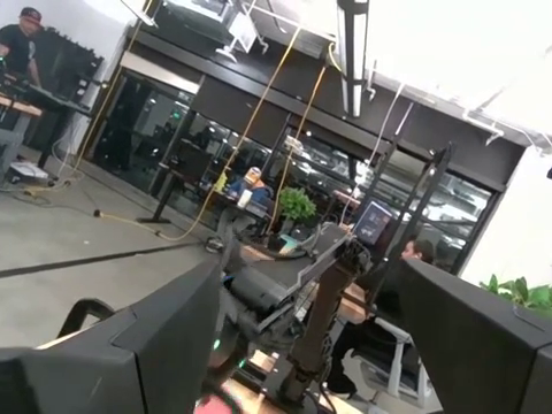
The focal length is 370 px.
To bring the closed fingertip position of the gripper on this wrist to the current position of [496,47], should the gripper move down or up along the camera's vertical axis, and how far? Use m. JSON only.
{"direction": "up", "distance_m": 1.295}

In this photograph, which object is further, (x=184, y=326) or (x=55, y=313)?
(x=55, y=313)

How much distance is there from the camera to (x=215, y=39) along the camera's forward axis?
4563 mm

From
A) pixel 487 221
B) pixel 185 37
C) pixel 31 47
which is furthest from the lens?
pixel 185 37

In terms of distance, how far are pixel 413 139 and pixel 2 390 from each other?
466.7cm

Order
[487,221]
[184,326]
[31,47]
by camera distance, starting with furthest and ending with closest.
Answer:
[487,221], [31,47], [184,326]

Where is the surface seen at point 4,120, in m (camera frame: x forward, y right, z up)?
(2.975, -2.203, 0.703)

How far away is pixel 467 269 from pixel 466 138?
1487mm

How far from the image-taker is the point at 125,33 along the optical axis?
455.1 cm

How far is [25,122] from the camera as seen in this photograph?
3.086m

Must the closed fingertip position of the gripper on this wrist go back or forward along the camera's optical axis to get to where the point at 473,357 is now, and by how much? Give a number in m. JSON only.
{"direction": "back", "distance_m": 0.038}

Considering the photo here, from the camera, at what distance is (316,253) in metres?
0.483

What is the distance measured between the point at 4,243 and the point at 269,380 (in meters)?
2.381

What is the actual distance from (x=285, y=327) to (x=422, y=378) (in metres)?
2.017

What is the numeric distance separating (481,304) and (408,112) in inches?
183.92

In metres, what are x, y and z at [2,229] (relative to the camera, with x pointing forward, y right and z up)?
(2.541, -1.894, -0.156)

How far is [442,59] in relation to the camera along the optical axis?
3446mm

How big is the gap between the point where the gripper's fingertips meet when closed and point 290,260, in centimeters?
34.8

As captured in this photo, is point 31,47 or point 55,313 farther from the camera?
point 31,47

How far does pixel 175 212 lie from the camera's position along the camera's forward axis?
14.302 feet

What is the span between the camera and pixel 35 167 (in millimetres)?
3574

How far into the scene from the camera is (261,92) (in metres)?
4.519

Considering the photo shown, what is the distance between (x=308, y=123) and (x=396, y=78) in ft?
3.572

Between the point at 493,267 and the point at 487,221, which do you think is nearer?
the point at 493,267

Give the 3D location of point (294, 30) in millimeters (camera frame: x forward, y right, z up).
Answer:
(4259, 217, 2016)

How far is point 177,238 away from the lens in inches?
160.79

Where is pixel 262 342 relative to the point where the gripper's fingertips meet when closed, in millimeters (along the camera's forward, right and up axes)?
(262, -22, -115)
